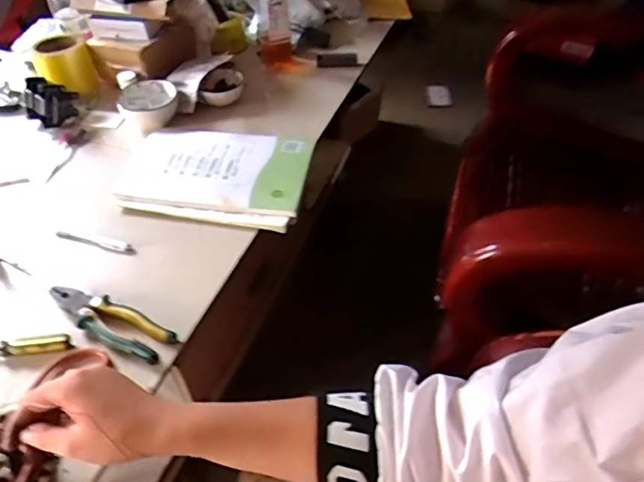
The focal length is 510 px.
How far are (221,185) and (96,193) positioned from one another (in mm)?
200

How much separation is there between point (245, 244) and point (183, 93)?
0.400 m

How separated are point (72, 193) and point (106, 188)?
0.054 m

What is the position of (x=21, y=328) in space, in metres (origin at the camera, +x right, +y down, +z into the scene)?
(-0.407, 0.118, 0.690)

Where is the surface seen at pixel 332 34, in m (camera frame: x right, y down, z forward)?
(0.025, -0.483, 1.194)

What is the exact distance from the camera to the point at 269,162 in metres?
0.877

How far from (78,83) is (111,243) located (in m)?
0.459

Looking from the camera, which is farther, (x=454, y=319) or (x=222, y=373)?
(x=222, y=373)

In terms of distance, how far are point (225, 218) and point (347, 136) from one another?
2.852 feet

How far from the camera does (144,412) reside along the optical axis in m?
0.405

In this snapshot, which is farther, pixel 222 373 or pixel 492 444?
pixel 222 373

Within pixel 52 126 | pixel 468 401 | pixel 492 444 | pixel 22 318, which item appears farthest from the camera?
pixel 52 126

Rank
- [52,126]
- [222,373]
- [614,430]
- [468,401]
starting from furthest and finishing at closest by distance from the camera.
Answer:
[222,373] > [52,126] > [468,401] > [614,430]

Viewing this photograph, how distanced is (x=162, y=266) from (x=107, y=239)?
0.327ft

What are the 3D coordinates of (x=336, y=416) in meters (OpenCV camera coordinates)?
(0.012, 0.140, 0.407)

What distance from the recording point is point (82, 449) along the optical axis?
390mm

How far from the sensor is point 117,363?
617mm

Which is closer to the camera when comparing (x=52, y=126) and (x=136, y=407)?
(x=136, y=407)

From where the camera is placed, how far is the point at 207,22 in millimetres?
1103

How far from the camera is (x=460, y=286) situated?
26.32 inches

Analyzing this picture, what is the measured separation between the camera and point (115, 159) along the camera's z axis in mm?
909

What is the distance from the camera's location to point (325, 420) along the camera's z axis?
40.7 centimetres

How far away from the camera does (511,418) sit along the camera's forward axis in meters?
0.336
